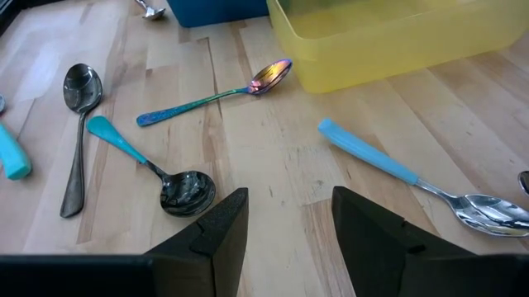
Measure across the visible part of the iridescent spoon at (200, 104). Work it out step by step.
True size ≈ 15.8 cm
Opposite edges: (149, 125), (289, 70)
Size in pixels = √((289 - 149)² + (125 - 70)²) = 150 px
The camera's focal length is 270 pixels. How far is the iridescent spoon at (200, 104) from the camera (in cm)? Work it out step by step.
Depth = focal length × true size / size in pixels = 270 × 15.8 / 150 = 28.4 cm
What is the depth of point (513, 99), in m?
0.24
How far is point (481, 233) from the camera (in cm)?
17.7
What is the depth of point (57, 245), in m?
0.21
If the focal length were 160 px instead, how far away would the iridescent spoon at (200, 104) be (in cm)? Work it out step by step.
Depth = focal length × true size / size in pixels = 160 × 15.8 / 150 = 16.9 cm
